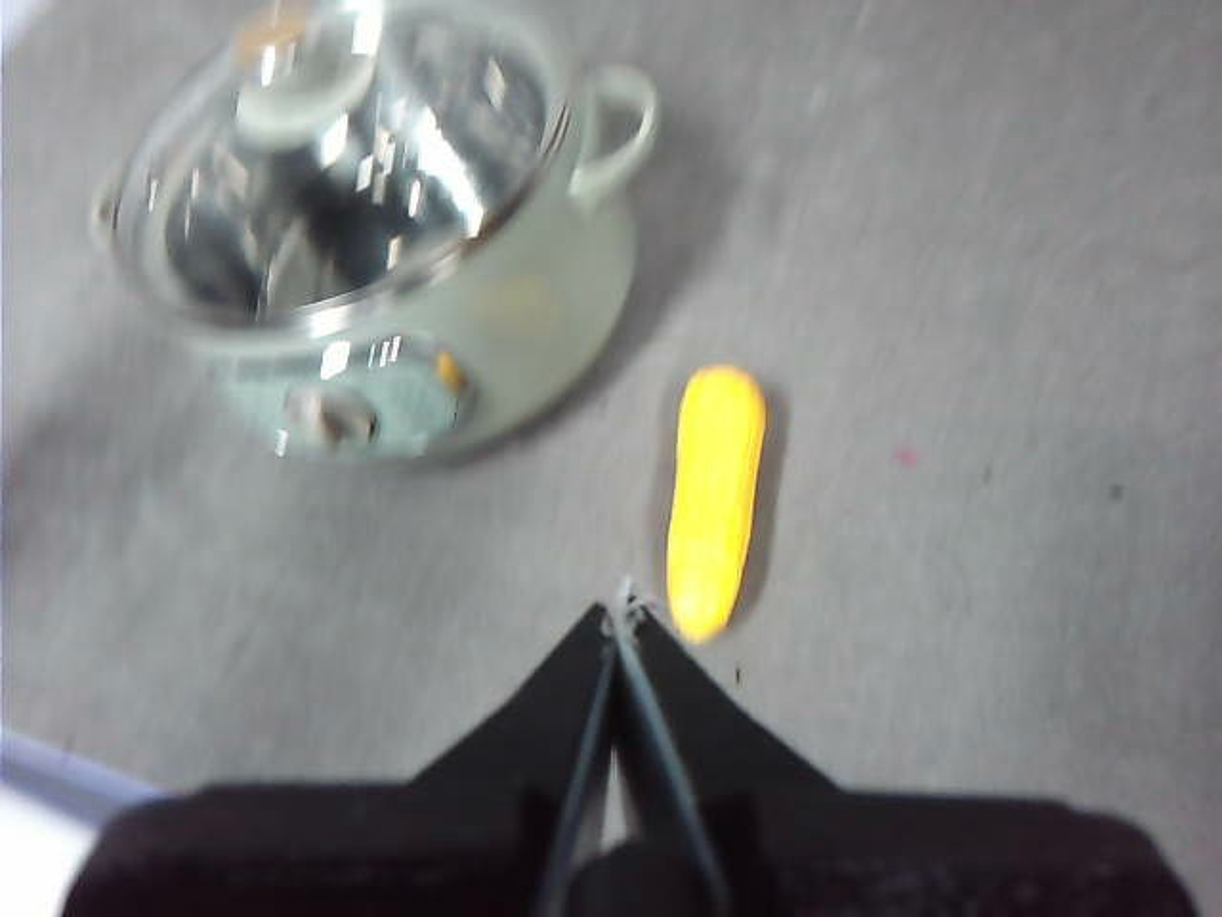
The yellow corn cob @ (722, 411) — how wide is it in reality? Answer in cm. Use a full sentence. Width-wise, the yellow corn cob @ (722, 411) comes in at 3.6 cm.
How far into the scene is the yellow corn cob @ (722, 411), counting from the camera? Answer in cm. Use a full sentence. Along the camera's viewing axis, the yellow corn cob @ (722, 411) is 40.9 cm out.
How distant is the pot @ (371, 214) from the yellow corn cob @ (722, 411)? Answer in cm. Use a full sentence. A string stretched from the yellow corn cob @ (722, 411) to the pot @ (371, 214) would measure 23.8 cm.
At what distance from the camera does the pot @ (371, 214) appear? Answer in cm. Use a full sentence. The pot @ (371, 214) lies at roughly 49.1 cm from the camera.
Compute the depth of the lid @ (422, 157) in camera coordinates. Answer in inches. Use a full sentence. Measured from the camera, the lid @ (422, 157) is 18.7 in away.
